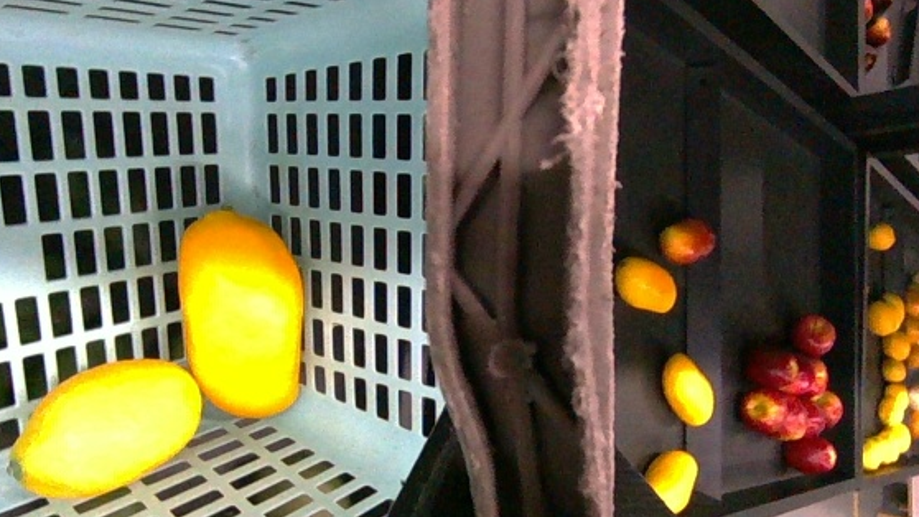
Operator: Would you say the brighter yellow lemon at (102, 428) is wider than 2 centimetres? Answer yes or no.
Robot: yes
Operator: Estimate the distance from the camera to the orange-yellow mango at (241, 308). Report lengths in centimetres. A rough figure will do. Answer in a sentence.
Robot: From the lens, the orange-yellow mango at (241, 308) is about 30 centimetres away.
